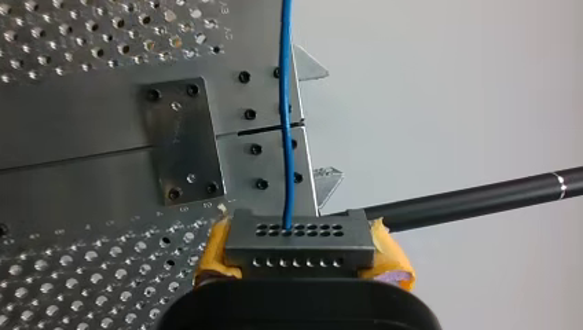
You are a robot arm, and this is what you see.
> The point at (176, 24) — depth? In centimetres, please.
33.0 centimetres, roughly.
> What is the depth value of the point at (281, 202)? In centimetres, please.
That's 35.9 centimetres.
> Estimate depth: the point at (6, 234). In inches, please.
13.1 inches.
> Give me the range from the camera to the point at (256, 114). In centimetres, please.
Approximately 34.5 centimetres.
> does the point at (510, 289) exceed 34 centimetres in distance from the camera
Yes
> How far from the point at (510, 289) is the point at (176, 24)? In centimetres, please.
They're about 41.0 centimetres apart.
